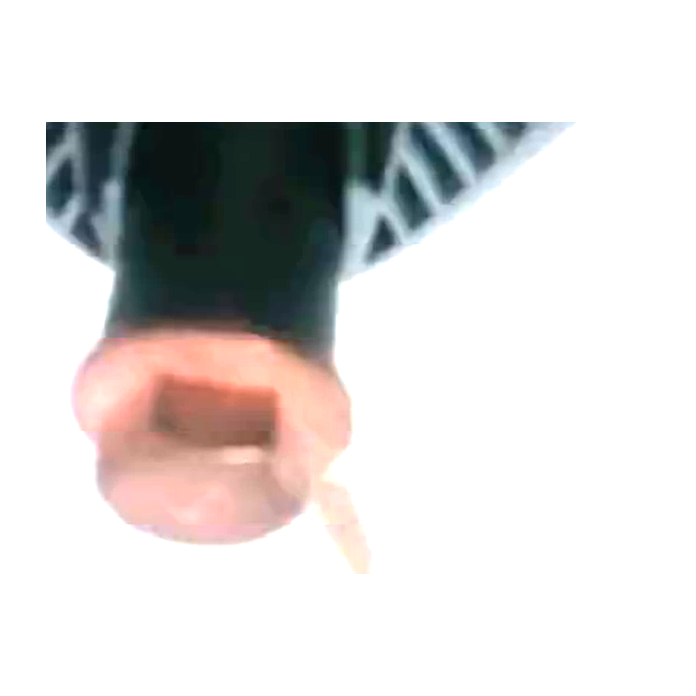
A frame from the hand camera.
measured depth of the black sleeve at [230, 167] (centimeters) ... 7
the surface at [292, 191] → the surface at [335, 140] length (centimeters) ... 1
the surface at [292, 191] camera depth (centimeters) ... 7
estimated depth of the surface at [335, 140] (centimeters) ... 7
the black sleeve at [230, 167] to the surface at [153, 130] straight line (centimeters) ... 1
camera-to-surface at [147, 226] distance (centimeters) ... 7
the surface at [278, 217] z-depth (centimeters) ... 7
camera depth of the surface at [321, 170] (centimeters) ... 7
